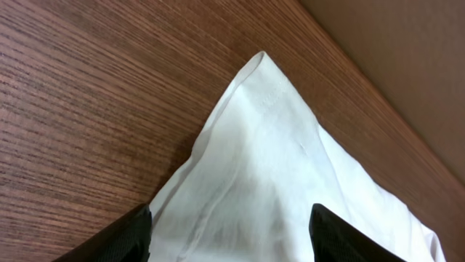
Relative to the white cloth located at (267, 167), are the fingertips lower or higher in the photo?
lower
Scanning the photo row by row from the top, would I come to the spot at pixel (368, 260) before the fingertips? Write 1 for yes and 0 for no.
0
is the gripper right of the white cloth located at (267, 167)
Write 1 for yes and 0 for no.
0
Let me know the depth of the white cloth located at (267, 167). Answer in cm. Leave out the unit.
15.7
